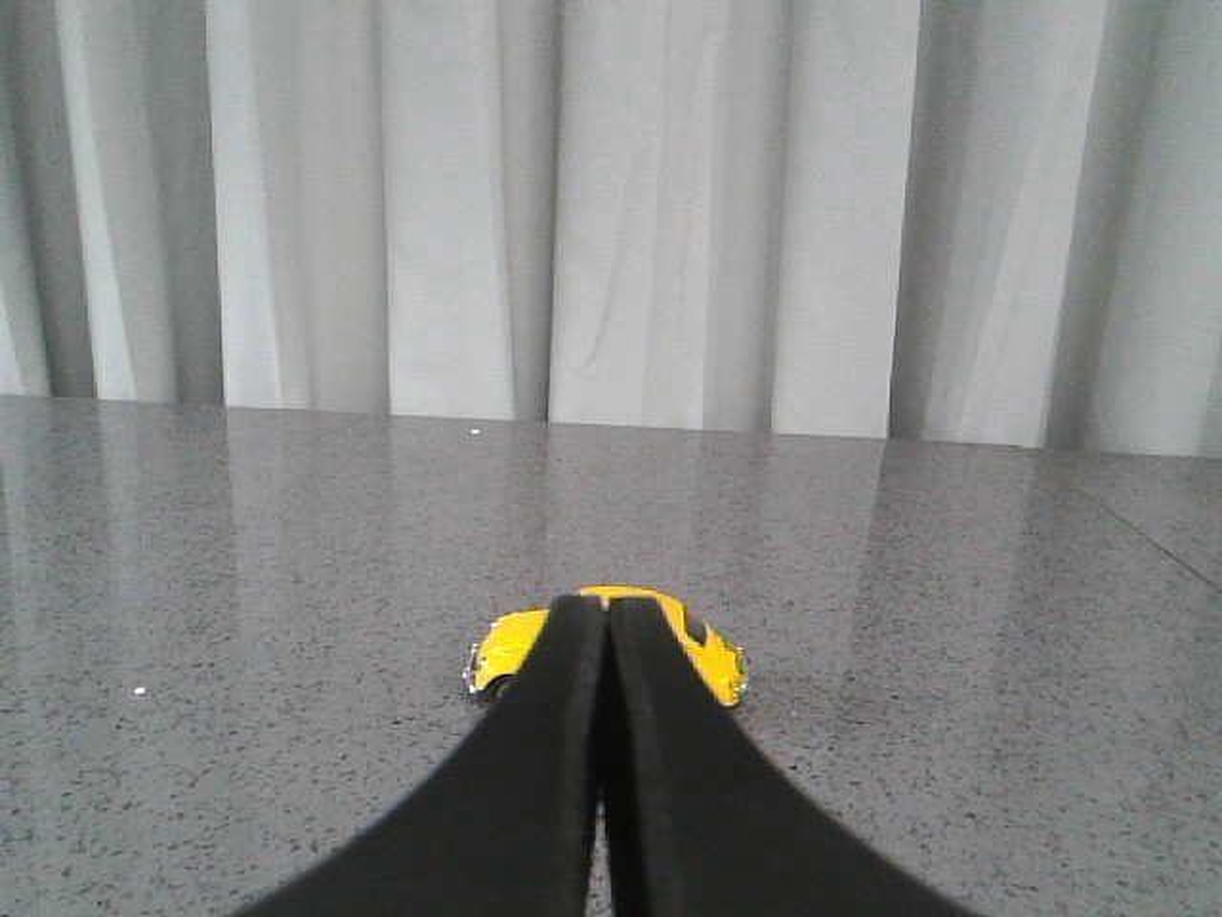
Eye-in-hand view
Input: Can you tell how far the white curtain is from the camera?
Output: Close to 0.727 meters.
